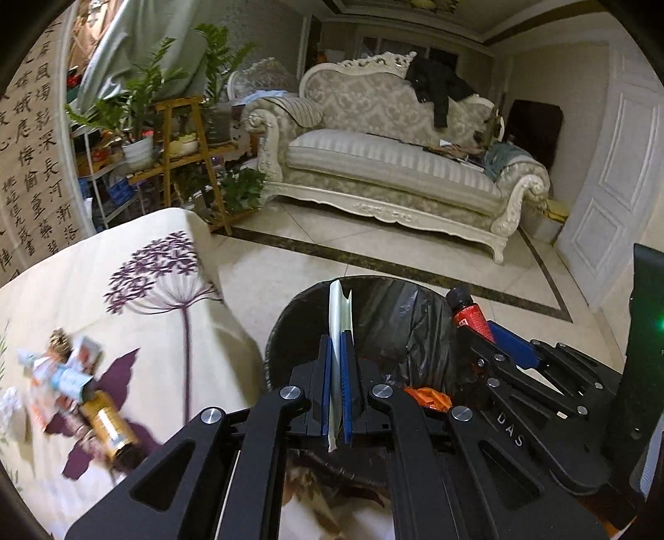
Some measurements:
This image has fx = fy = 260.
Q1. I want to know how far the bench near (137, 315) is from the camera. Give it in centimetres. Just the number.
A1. 16.7

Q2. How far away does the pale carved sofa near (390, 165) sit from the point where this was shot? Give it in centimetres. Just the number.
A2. 122.8

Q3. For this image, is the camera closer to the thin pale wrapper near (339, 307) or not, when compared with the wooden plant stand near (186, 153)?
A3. Yes.

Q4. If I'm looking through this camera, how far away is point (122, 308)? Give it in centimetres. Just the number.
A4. 17.0

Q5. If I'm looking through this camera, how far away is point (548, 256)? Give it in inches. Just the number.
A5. 68.0

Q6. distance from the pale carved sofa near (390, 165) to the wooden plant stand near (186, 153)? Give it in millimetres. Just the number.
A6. 1008

